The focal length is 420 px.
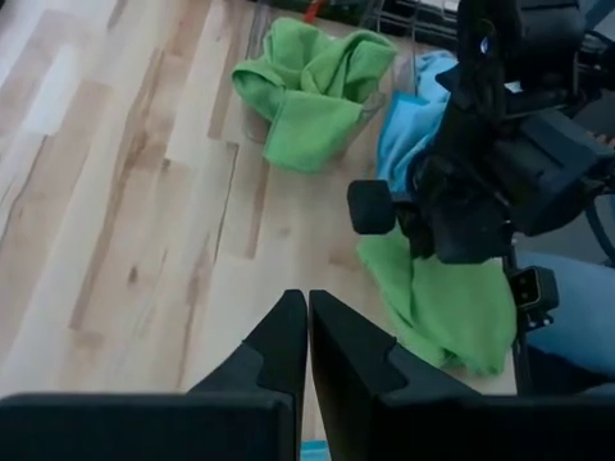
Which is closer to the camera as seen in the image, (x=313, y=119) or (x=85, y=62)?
(x=313, y=119)

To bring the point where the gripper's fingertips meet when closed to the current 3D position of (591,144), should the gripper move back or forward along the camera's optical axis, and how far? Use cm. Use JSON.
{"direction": "forward", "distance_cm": 17.5}

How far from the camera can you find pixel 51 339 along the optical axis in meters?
0.386

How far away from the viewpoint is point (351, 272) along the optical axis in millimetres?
499

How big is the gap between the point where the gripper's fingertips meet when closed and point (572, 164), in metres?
0.254

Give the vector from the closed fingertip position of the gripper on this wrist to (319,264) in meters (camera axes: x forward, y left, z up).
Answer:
(0.384, -0.013, -0.020)

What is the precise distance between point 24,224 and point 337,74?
399 mm

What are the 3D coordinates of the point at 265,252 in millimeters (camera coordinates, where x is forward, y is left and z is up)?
(482, 50, -26)

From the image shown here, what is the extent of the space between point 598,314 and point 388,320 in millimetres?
540

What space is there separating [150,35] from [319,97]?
0.306 meters

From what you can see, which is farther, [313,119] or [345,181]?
[345,181]

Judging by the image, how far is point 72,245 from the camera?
1.405ft

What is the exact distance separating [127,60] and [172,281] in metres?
0.323

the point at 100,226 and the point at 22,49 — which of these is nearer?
the point at 100,226

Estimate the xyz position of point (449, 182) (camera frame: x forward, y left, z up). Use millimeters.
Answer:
(374, -122, 42)

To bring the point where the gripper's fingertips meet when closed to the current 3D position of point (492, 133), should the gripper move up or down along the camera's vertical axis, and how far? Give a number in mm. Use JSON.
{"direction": "up", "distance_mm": 93}

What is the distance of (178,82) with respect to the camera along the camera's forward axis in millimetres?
554

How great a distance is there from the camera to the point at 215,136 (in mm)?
532

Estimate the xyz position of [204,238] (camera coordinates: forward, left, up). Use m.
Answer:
(0.471, 0.120, -0.010)

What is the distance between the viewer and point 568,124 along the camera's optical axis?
0.303m

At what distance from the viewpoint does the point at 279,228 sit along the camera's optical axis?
501 mm

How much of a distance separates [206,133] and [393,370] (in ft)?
1.669

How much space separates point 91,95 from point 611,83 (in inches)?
33.08

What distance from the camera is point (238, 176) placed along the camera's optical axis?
0.517 meters

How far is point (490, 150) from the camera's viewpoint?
0.331 m
